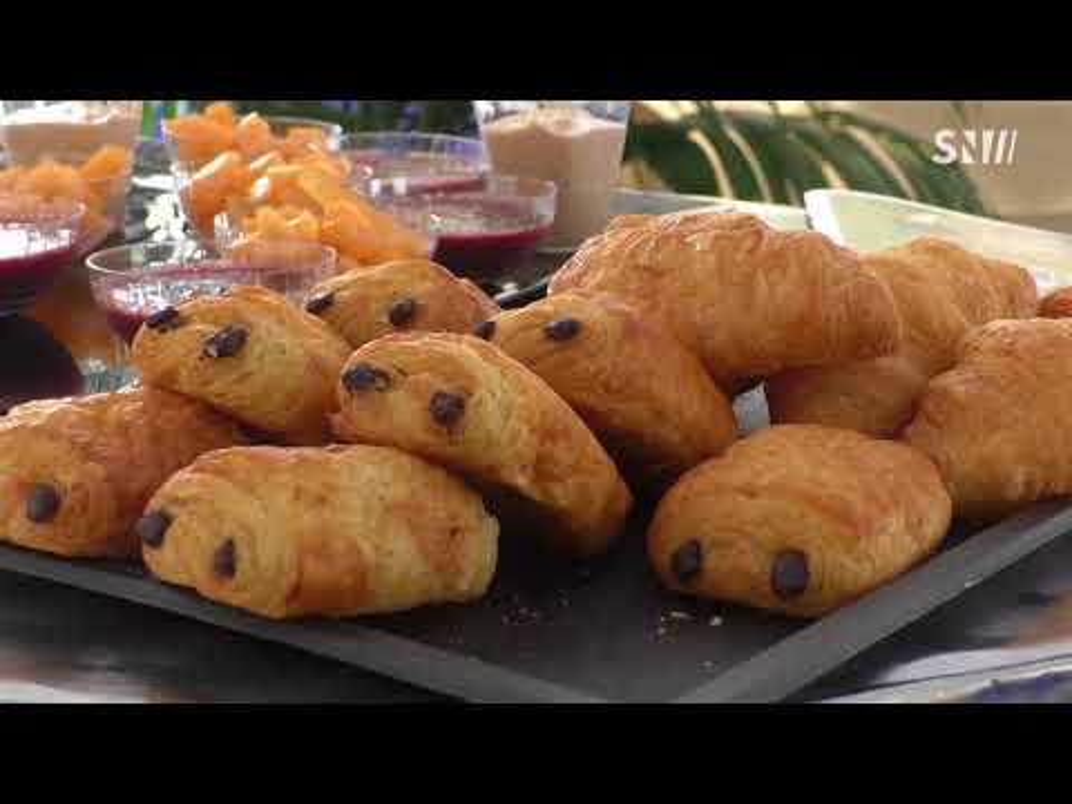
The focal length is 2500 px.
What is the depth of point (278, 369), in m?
0.65
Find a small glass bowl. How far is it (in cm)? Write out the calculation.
Pixel: (197, 275)
Opposite edges: (90, 286), (336, 260)
Apparent size = sqrt((336 - 90)**2 + (286 - 260)**2) = 247 px
Physical size ~ 7.9 cm
Depth = focal length * physical size / apparent size = 2500 * 7.9 / 247 = 80.0 cm
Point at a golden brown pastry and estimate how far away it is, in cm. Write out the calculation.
Pixel: (322, 532)
Opposite edges: (139, 523), (496, 541)
Apparent size = sqrt((496 - 139)**2 + (541 - 523)**2) = 357 px
Physical size ~ 8.7 cm
Depth = focal length * physical size / apparent size = 2500 * 8.7 / 357 = 60.9 cm
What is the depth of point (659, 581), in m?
0.64
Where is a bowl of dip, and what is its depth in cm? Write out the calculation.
Pixel: (479, 222)
Opposite edges: (369, 197), (550, 226)
Apparent size = sqrt((550 - 369)**2 + (226 - 197)**2) = 183 px
Physical size ~ 6.7 cm
Depth = focal length * physical size / apparent size = 2500 * 6.7 / 183 = 91.5 cm
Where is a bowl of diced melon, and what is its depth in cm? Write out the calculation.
Pixel: (244, 137)
Opposite edges: (164, 137), (340, 135)
Apparent size = sqrt((340 - 164)**2 + (137 - 135)**2) = 176 px
Physical size ~ 6.8 cm
Depth = focal length * physical size / apparent size = 2500 * 6.8 / 176 = 96.6 cm
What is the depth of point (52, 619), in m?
0.63
